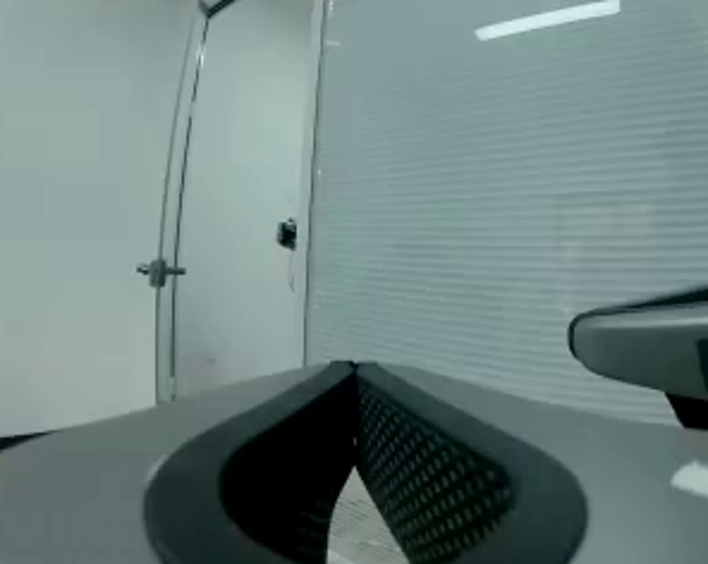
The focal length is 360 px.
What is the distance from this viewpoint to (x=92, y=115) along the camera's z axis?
52.78 inches

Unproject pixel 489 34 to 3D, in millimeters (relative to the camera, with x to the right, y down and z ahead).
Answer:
(335, -584, 705)

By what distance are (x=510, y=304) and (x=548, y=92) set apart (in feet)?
1.56

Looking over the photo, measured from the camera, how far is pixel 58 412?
1418mm

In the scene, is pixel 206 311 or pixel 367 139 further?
pixel 206 311

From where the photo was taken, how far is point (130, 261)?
1600mm

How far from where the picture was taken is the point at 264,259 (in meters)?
1.26

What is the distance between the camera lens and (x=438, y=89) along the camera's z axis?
2.623ft

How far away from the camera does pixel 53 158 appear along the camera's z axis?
125.5 cm

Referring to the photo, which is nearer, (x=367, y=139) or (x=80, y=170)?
(x=367, y=139)

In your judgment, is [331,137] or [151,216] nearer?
[331,137]

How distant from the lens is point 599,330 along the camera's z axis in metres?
0.14

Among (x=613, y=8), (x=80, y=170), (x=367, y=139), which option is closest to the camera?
(x=613, y=8)

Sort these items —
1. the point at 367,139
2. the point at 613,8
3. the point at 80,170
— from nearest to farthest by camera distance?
the point at 613,8 < the point at 367,139 < the point at 80,170

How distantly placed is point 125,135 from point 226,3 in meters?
0.83

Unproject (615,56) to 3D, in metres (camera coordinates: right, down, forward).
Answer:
(0.560, -0.445, 0.558)

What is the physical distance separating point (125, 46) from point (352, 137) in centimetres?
144.0

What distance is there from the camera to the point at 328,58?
992 millimetres

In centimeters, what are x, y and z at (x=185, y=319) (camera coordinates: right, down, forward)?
(-77.1, 19.1, 160.4)

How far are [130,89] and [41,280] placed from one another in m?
1.01

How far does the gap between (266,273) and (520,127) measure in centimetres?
92.3

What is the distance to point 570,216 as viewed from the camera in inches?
26.22

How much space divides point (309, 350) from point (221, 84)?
1214 millimetres
